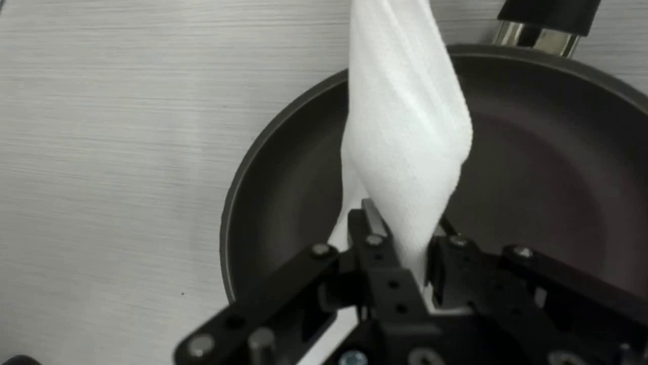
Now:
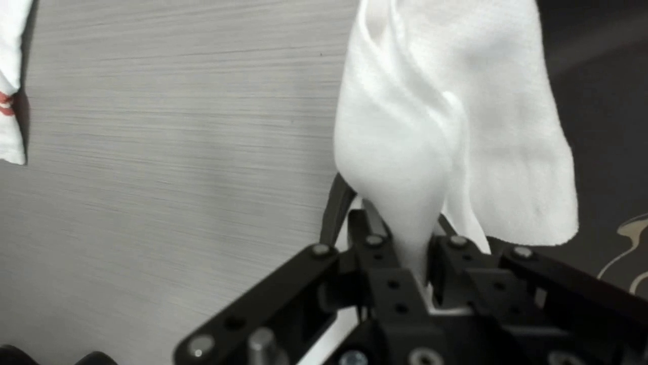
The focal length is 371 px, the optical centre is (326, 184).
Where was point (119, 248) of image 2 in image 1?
[53, 253]
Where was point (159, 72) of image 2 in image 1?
[102, 106]
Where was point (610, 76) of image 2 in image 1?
hidden
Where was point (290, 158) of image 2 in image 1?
[209, 176]
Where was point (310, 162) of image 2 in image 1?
[223, 179]
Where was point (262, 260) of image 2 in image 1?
[187, 256]
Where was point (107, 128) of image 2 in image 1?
[49, 148]
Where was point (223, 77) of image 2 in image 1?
[156, 114]
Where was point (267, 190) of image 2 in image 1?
[190, 200]
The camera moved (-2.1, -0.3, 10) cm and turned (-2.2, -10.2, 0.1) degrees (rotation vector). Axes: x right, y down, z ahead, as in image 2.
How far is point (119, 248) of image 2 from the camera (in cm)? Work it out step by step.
Same point in image 1: (53, 253)
Lens distortion: small
Corrected for the turn = (53, 253) rotated by (2.2, 10.2, -0.1) degrees = (145, 232)
Parallax in x = 145 − 119 = 26 px
Pixels from centre = 145 − 326 = -181 px
Depth = (focal length × move right − pixels from centre × move ahead) ÷ parallax = (371 × (-2.1) − (-181) × 10) ÷ 26 = (-779.1 − (-1810)) ÷ 26 = 1030.9 ÷ 26 = 39.7 cm
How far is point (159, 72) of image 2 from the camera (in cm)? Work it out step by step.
Same point in image 1: (102, 106)
Lens distortion: small
Corrected for the turn = (102, 106) rotated by (2.2, 10.2, -0.1) degrees = (183, 99)
Parallax in y = 99 − 72 = 27 px
Pixels from centre = 99 − 184 = -85 px
Depth = (focal length × move down − pixels from centre × move ahead) ÷ parallax = (371 × (-0.3) − (-85) × 10) ÷ 27 = (-111.3 − (-850)) ÷ 27 = 738.7 ÷ 27 = 27.4 cm
